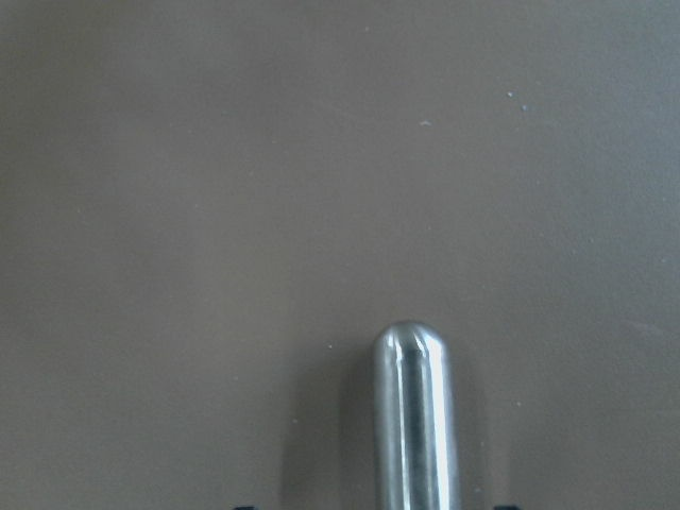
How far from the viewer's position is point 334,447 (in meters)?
0.16

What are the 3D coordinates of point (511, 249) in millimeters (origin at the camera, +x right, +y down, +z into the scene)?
(58, -3, 169)

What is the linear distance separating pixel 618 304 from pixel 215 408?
13.9 centimetres

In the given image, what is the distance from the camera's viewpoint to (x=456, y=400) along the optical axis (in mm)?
162

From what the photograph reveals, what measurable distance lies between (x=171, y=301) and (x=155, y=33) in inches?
3.97

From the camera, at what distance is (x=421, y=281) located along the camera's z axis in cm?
16.8

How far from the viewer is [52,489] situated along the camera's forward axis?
164mm

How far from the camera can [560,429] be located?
0.525ft

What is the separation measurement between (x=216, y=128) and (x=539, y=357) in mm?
137

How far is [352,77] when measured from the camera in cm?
17.9

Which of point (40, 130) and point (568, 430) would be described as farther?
point (40, 130)

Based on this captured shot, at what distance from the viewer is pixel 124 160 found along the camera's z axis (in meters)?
0.18

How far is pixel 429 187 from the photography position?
17.3cm

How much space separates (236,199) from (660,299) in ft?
0.48

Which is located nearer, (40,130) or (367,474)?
(367,474)

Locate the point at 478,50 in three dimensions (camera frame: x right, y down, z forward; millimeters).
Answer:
(50, -75, 179)

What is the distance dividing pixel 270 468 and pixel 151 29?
16.4 cm

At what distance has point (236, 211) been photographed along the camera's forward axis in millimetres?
174

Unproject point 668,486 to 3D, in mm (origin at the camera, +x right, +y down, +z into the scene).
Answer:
(105, 73, 156)

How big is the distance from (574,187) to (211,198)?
12.6 centimetres
